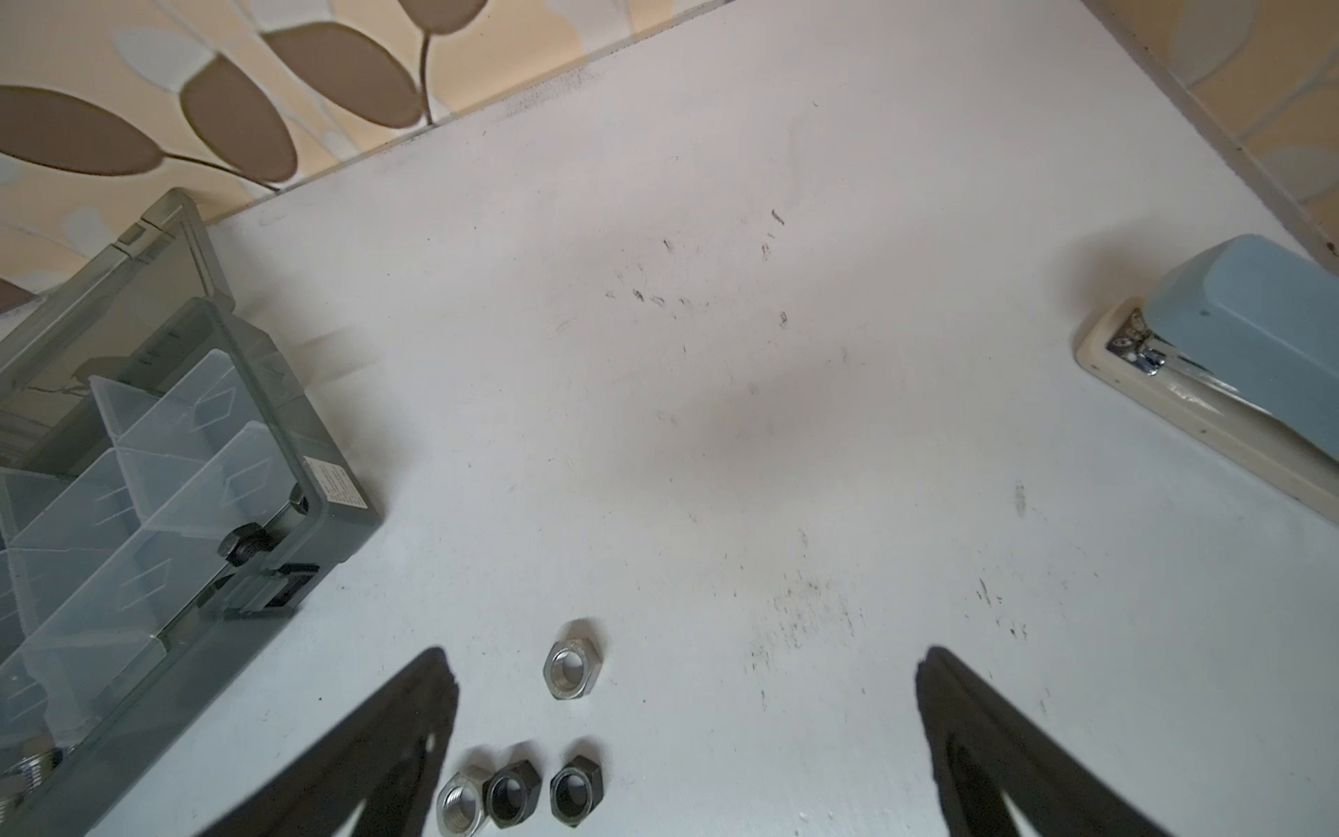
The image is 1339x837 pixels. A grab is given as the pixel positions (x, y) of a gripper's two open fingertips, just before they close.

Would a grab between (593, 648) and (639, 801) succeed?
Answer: No

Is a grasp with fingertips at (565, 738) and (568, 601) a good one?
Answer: Yes

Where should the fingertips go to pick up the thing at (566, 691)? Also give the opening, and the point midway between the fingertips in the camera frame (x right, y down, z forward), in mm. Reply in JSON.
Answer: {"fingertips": [[567, 613], [585, 722]], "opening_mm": 47, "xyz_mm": [-52, 118, 232]}

